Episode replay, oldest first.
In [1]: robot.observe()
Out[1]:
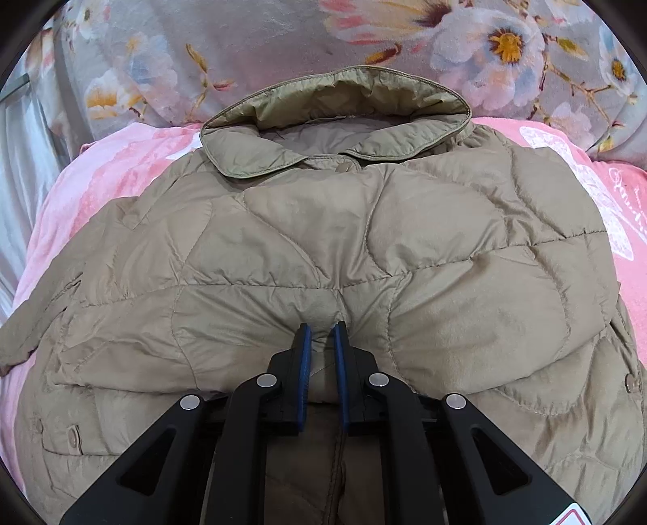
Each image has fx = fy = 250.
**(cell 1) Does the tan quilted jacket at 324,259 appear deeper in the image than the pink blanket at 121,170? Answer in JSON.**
{"answer": false}

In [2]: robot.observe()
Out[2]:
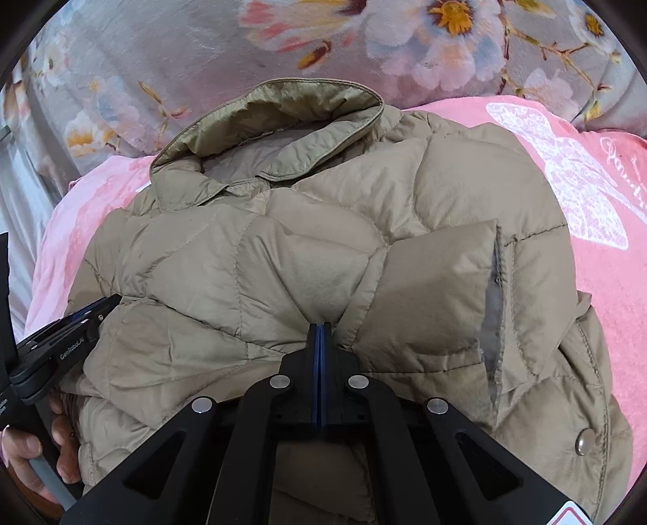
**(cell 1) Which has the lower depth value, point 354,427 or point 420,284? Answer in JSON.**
{"answer": "point 354,427"}

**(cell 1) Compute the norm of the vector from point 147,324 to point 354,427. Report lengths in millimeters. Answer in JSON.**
{"answer_mm": 112}

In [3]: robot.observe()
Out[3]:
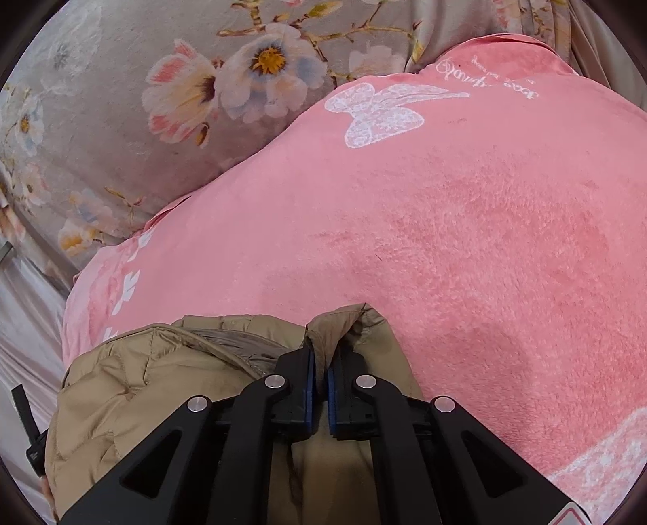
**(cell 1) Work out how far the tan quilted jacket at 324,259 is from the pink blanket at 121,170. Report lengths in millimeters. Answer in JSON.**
{"answer_mm": 402}

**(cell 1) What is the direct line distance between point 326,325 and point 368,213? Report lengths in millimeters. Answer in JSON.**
{"answer_mm": 66}

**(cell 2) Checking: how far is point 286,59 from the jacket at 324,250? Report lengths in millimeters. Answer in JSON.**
{"answer_mm": 297}

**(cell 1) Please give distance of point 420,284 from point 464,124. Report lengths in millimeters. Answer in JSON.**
{"answer_mm": 159}

